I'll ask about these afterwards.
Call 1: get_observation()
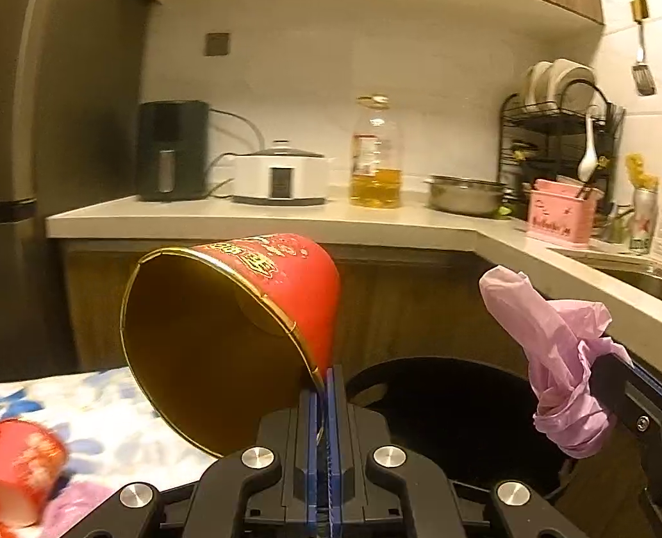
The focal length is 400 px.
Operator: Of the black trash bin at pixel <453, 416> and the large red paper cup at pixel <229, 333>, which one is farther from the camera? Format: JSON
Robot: {"result": "black trash bin"}
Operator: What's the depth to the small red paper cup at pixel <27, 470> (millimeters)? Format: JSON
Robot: {"result_mm": 200}
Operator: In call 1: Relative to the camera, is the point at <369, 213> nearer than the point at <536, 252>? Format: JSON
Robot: {"result": false}
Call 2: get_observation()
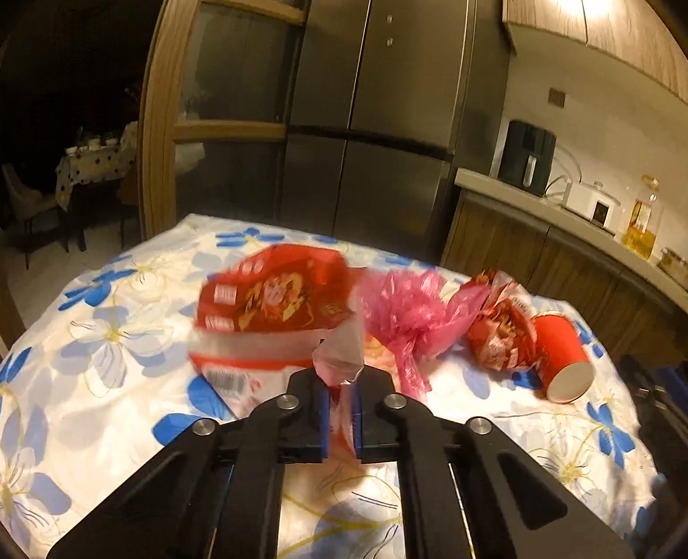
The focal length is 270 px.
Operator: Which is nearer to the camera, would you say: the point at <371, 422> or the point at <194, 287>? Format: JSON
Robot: {"result": "point at <371, 422>"}
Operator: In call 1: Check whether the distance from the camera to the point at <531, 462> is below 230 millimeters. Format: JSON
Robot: {"result": false}
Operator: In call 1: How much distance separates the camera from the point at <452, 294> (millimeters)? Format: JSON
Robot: {"result_mm": 870}
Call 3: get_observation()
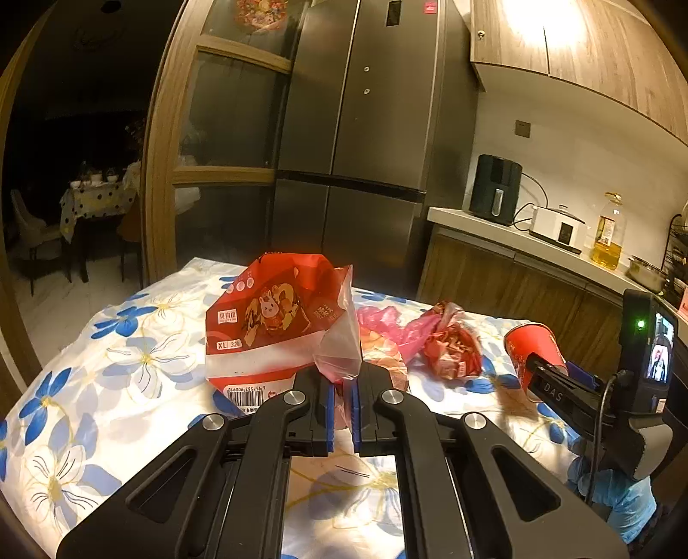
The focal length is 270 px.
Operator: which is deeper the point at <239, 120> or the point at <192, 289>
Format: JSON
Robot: {"result": "point at <239, 120>"}
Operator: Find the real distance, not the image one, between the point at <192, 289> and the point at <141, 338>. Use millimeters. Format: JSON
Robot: {"result_mm": 147}
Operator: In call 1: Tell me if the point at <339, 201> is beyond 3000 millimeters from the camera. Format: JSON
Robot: {"result": false}
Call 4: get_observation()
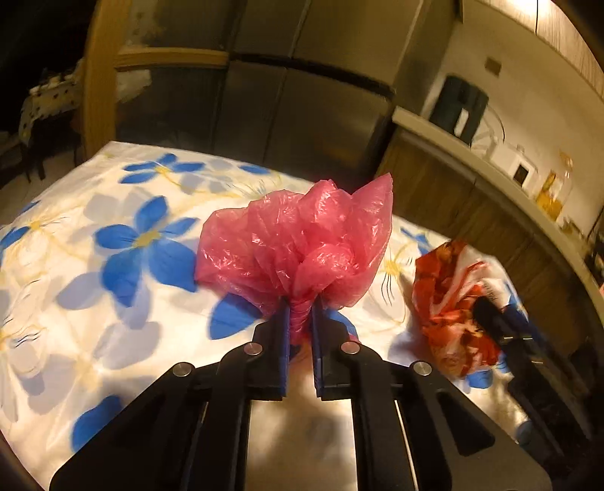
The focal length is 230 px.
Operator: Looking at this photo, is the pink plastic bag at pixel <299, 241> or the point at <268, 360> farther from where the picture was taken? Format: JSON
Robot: {"result": "pink plastic bag at pixel <299, 241>"}
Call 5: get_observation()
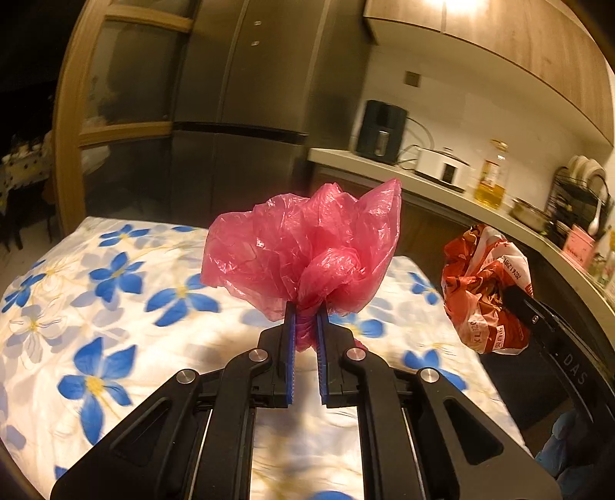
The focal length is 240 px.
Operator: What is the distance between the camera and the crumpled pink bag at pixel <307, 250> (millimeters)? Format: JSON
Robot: {"result_mm": 108}
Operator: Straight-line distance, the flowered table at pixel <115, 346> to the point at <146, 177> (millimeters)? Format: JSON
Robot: {"result_mm": 1154}
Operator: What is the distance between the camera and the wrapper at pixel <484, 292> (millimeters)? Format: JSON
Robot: {"result_mm": 130}
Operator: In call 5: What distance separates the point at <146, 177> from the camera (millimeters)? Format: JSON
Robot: {"result_mm": 996}
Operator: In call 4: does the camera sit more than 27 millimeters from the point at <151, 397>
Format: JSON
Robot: {"result": true}
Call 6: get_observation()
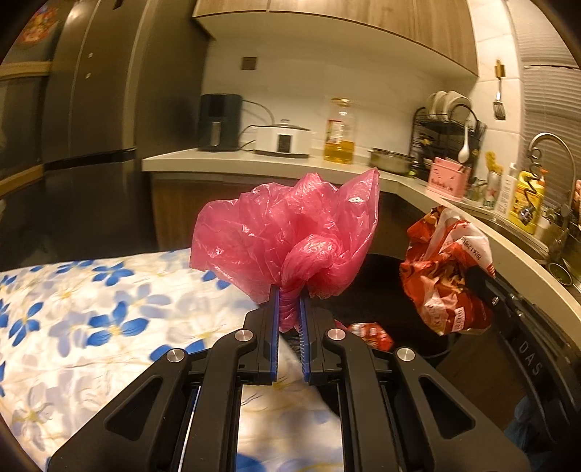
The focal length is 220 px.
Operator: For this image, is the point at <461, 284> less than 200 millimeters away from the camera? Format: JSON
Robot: {"result": true}
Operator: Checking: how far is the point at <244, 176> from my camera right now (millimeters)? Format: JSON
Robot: {"result_mm": 751}
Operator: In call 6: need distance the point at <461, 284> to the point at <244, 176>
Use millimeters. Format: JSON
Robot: {"result_mm": 727}
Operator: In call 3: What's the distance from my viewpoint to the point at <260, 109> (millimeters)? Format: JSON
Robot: {"result_mm": 1047}
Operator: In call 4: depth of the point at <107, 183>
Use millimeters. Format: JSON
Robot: {"result_mm": 179}
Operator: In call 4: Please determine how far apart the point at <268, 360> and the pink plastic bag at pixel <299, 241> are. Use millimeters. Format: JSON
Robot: {"result_mm": 58}
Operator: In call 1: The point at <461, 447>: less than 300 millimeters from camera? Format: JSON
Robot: {"result": false}
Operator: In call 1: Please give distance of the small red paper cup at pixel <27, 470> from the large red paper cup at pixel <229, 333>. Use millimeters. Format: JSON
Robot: {"result_mm": 219}
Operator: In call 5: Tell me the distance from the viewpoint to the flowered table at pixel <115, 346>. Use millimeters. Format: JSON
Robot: {"result_mm": 166}
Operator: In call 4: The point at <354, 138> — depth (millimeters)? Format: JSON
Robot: {"result_mm": 619}
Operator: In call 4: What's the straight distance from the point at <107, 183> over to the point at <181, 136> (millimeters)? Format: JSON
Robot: {"result_mm": 944}
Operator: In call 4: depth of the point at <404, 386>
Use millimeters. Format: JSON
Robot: {"result_mm": 63}
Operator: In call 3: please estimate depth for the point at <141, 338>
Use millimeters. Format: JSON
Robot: {"result_mm": 237}
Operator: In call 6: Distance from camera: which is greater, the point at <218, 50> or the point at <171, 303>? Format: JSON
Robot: {"result": "point at <218, 50>"}
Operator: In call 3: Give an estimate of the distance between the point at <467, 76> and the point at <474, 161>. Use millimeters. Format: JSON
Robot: {"result_mm": 476}
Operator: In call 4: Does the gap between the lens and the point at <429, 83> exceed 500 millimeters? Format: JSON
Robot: {"result": true}
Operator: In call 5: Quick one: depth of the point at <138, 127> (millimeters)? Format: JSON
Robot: {"result_mm": 779}
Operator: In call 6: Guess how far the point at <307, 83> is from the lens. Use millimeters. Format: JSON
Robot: {"result_mm": 1050}
